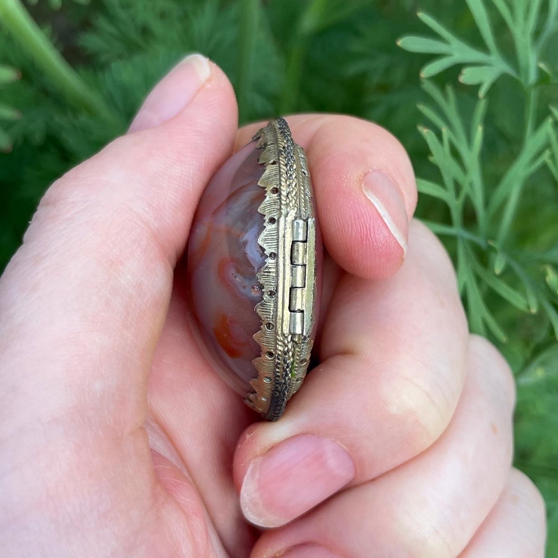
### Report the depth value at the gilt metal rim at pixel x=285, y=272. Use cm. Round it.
It's roughly 12 centimetres from the lens.

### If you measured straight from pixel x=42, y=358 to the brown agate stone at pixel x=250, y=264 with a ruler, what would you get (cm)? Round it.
Approximately 3 centimetres.

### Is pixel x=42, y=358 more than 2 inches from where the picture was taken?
Yep

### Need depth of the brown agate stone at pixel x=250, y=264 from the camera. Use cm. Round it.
Its depth is about 12 centimetres.

